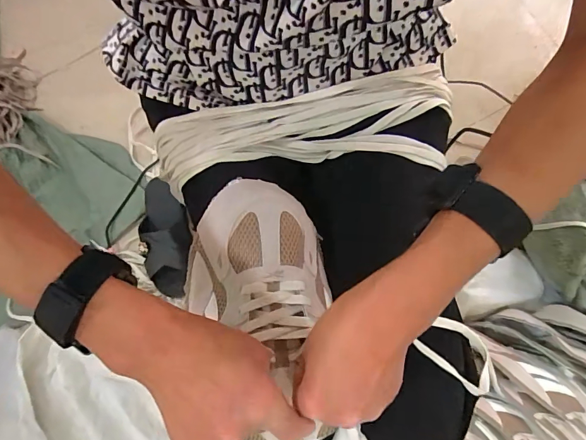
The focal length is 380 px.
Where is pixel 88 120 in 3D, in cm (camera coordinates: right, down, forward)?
(-42.8, -20.9, 78.8)

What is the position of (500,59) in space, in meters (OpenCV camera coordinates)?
(0.460, -0.356, 0.811)

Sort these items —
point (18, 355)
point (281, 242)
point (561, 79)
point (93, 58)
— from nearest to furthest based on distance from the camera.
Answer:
point (561, 79) < point (281, 242) < point (18, 355) < point (93, 58)

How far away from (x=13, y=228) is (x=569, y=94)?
31.2 cm

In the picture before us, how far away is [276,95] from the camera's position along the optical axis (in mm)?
360

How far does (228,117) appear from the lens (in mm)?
355

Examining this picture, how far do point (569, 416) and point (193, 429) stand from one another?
49.4 centimetres

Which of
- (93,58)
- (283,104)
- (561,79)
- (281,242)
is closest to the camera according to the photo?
(561,79)

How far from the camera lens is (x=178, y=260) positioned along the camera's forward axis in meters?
0.641

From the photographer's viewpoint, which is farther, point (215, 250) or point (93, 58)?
point (93, 58)

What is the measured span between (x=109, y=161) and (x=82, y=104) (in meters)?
0.155

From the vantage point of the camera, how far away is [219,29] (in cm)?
29.3

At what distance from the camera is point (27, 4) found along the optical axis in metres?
0.784

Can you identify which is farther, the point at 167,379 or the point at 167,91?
the point at 167,91

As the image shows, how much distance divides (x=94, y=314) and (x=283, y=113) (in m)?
0.234

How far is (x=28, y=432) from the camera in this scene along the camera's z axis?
605 millimetres

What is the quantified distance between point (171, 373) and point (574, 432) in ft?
1.723

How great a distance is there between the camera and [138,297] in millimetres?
229

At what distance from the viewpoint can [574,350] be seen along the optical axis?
524 millimetres

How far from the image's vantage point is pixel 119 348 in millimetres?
227

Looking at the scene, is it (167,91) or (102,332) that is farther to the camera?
(167,91)

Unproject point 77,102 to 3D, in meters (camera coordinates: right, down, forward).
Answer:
(-0.454, -0.248, 0.793)

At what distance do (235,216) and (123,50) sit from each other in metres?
0.187
